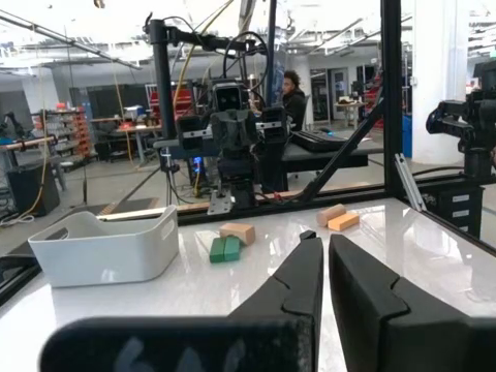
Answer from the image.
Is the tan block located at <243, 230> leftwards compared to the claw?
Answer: yes
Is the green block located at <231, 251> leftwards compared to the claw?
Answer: yes
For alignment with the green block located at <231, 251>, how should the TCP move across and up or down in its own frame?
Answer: Shift 9.8 centimetres left and 18.0 centimetres down.
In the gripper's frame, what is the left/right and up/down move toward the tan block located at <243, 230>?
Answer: Shift 8.7 centimetres left and 16.9 centimetres down.
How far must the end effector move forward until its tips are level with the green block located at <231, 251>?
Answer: Estimated 30.3 centimetres.
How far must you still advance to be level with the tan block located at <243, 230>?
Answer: Approximately 34.2 centimetres.
